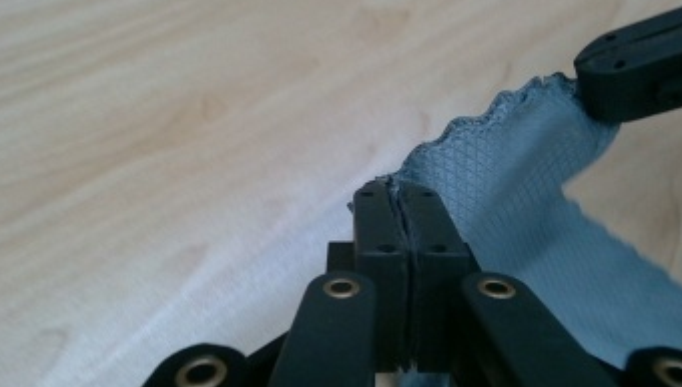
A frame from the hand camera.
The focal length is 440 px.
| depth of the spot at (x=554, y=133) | 12.6 centimeters |
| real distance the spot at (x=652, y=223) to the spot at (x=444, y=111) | 10.4 centimeters |
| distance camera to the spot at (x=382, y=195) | 9.8 centimeters |
